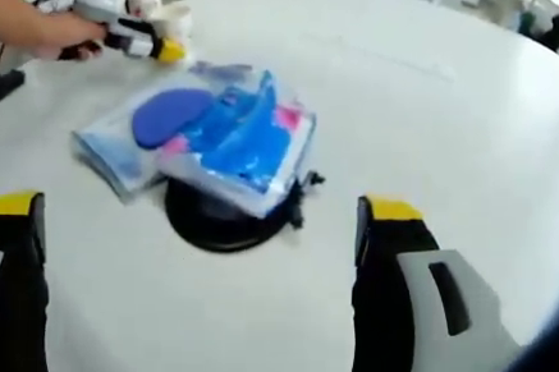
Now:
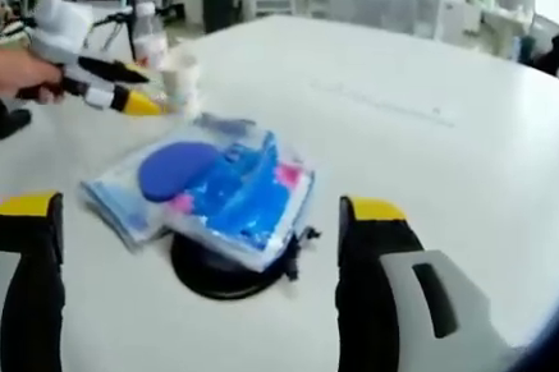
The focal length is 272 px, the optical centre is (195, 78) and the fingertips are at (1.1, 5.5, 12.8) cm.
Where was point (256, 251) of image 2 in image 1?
[256, 194]
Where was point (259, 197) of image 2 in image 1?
[257, 138]
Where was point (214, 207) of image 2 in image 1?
[209, 146]
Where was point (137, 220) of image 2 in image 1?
[130, 169]
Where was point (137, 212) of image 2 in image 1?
[130, 161]
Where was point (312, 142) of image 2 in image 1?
[312, 89]
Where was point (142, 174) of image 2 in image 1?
[135, 122]
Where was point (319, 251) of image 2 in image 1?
[323, 197]
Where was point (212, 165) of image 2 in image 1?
[208, 109]
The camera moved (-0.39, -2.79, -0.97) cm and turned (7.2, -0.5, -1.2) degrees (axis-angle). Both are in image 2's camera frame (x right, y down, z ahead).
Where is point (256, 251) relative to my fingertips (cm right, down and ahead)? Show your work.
In image 1: (256, 194)
Lens distortion: too large to triangulate
Depth by eye ≈ 16.9 cm
Right of the camera ≈ 4.5 cm
Down from the camera ≈ 12.9 cm
From the fingertips = (right, down, depth) - fingertips = (4.5, 12.9, 16.9) - (1.1, 5.5, 12.8) = (3.4, 7.4, 4.1) cm
Is that point where the fingertips would close? no
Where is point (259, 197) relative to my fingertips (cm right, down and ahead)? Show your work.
In image 1: (257, 138)
Lens distortion: too large to triangulate
Depth by eye ≈ 21.3 cm
Right of the camera ≈ 5.4 cm
Down from the camera ≈ 10.2 cm
From the fingertips = (right, down, depth) - fingertips = (5.4, 10.2, 21.3) - (1.1, 5.5, 12.8) = (4.3, 4.7, 8.5) cm
Is that point where the fingertips would close? no
